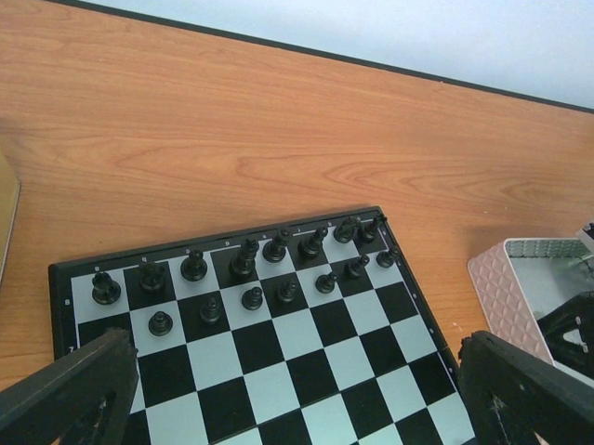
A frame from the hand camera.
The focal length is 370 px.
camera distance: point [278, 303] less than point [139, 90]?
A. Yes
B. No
A. Yes
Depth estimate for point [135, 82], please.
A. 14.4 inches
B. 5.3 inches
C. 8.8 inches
A. 14.4 inches
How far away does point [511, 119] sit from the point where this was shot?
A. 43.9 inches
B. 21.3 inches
B. 21.3 inches
